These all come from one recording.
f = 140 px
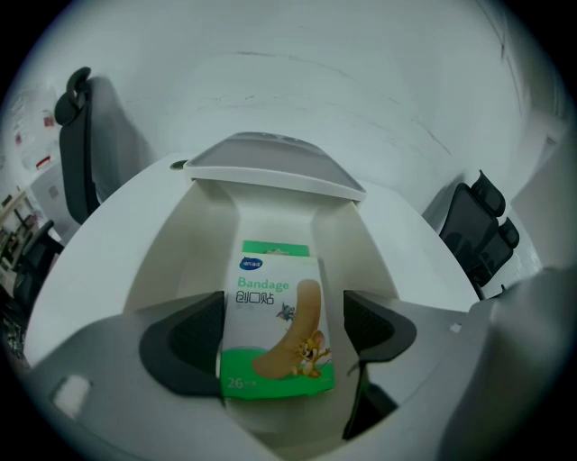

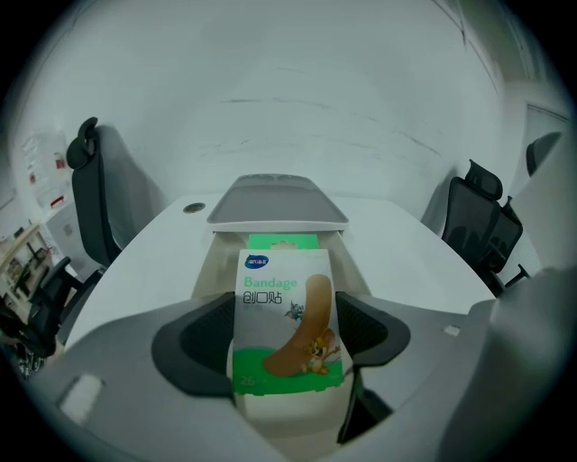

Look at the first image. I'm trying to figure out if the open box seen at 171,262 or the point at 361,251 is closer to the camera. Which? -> the open box seen at 171,262
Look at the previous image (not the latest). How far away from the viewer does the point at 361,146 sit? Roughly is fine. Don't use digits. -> forty-one centimetres
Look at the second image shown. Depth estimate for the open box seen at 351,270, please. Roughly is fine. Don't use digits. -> fourteen centimetres
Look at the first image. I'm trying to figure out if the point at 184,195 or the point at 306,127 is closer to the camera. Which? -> the point at 184,195
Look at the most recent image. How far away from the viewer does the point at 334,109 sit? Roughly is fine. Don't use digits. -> thirty-five centimetres
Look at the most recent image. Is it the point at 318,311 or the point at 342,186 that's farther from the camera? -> the point at 342,186
